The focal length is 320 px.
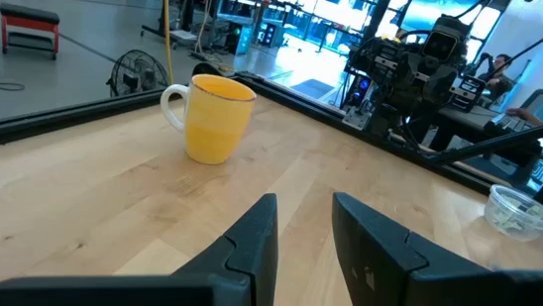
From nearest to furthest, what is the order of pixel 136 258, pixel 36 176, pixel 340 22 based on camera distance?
pixel 136 258, pixel 36 176, pixel 340 22

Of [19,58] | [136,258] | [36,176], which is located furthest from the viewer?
[19,58]

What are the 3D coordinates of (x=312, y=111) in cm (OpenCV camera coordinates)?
(9.9, -10.0, 77.0)

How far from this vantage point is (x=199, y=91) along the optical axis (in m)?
0.385

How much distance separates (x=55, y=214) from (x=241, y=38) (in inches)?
183.58

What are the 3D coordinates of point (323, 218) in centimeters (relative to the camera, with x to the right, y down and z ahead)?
(6.7, 8.3, 41.2)

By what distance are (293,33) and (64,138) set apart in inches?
178.17

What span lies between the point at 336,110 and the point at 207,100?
1.625 feet

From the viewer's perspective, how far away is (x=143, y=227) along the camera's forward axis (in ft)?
0.997

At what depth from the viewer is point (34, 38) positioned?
9.425 feet

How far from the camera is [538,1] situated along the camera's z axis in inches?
149.97

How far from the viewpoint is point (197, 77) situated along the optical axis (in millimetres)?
419

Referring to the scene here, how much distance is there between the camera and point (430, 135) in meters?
1.187

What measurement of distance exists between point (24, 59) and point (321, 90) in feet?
9.861

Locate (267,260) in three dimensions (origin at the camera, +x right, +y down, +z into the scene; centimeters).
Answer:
(-0.1, 2.4, 7.3)

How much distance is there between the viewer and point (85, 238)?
273mm

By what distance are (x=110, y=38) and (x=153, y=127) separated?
4288mm

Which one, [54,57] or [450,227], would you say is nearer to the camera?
[450,227]

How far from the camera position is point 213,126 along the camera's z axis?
40.1 cm

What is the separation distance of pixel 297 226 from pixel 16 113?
7.551ft

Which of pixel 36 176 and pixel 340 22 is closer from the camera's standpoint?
pixel 36 176

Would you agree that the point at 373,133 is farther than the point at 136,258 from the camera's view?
Yes

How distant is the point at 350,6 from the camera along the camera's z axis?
418.1cm
